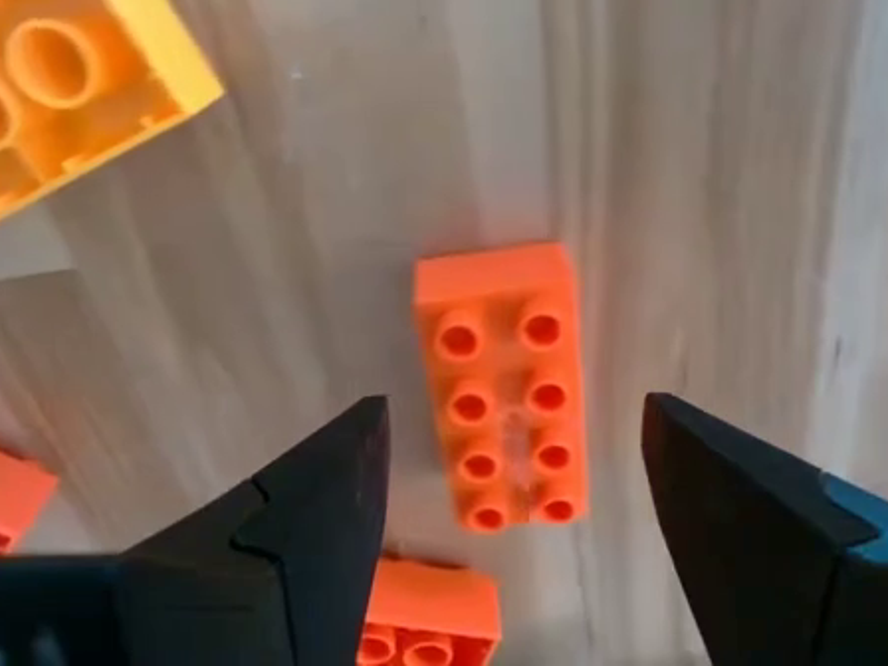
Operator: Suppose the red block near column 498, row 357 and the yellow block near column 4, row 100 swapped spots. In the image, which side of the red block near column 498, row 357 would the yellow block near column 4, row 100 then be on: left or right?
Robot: Right.
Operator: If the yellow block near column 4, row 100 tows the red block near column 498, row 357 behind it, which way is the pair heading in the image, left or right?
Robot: Left.
